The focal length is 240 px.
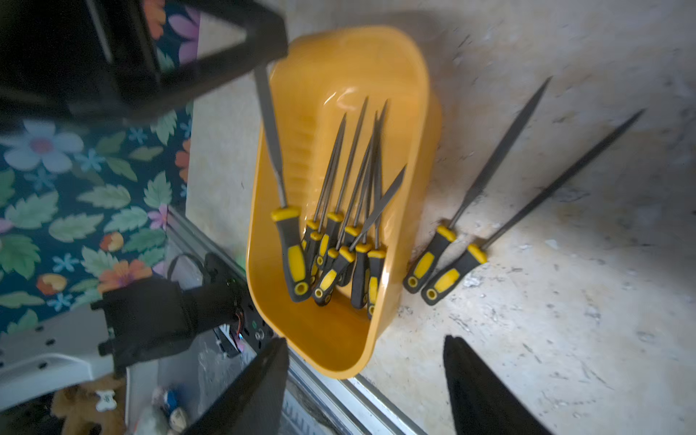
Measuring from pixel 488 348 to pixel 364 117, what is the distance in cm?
21.2

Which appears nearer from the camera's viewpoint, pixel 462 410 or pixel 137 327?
pixel 462 410

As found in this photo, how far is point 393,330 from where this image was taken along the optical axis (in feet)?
0.77

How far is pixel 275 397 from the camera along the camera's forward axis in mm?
85

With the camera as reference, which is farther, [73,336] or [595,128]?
[73,336]

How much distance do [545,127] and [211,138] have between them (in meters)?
0.46

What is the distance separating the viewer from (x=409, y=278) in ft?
0.68

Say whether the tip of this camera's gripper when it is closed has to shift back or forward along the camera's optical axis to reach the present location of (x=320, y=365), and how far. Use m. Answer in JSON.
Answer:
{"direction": "forward", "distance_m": 0.104}

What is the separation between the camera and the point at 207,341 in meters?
0.45

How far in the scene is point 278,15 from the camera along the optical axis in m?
0.11

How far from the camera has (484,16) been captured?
0.584 ft

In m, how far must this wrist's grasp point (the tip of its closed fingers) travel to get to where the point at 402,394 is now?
0.18

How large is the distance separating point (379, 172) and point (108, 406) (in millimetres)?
832

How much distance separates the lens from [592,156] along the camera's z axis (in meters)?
0.15

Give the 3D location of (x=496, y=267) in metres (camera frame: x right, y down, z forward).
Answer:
(0.105, 0.037, 0.181)

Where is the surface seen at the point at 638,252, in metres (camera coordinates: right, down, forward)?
(0.163, 0.021, 0.140)

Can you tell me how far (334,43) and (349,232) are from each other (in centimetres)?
15.1

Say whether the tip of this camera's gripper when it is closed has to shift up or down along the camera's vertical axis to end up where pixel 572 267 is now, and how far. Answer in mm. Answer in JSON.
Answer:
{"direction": "up", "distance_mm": 19}

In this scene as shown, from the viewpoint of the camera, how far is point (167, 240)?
1.837 feet

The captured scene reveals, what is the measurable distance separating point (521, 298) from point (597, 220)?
0.07 metres

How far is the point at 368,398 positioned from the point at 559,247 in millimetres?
220

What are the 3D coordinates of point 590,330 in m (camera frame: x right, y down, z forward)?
(0.148, 0.069, 0.153)

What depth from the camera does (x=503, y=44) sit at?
0.565 feet

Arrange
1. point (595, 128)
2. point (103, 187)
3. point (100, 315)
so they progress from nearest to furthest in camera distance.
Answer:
point (595, 128) → point (100, 315) → point (103, 187)

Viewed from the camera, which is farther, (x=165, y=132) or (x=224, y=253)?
(x=165, y=132)

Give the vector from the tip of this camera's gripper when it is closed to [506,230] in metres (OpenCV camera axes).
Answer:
(0.104, -0.040, 0.081)

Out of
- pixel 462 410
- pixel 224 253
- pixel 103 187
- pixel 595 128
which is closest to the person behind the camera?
pixel 462 410
